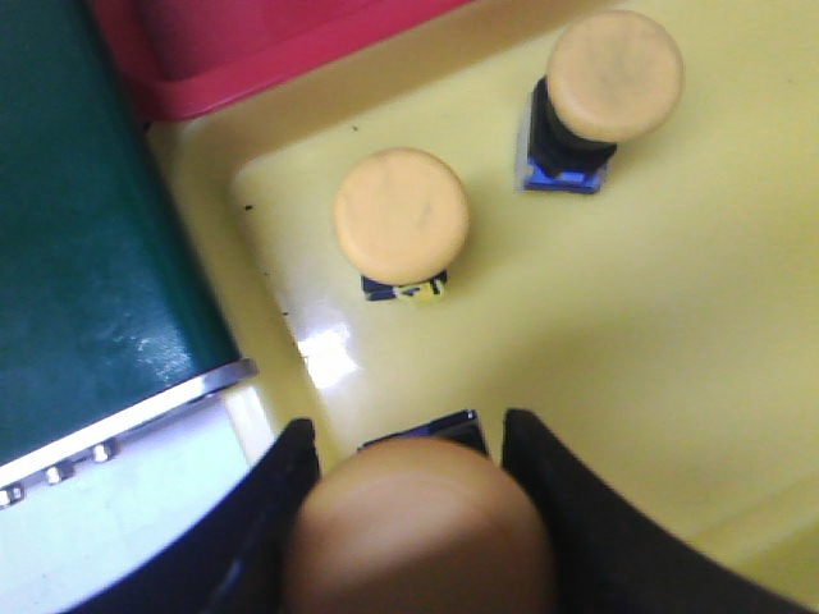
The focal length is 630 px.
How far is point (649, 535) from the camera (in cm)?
7.4
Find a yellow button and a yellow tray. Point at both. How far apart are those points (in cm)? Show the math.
Yellow button: pixel (399, 207), depth ~ 17.4 cm
Yellow tray: pixel (644, 312), depth ~ 24.6 cm
Difference across the image ~ 9.9 cm
Depth difference = 24.6 - 17.4 = 7.2 cm
Straight-line distance = sqrt(difference across the image**2 + depth difference**2) = sqrt(9.9**2 + 7.2**2) = 12.2 cm
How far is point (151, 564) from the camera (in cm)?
7.1
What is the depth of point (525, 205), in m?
0.251
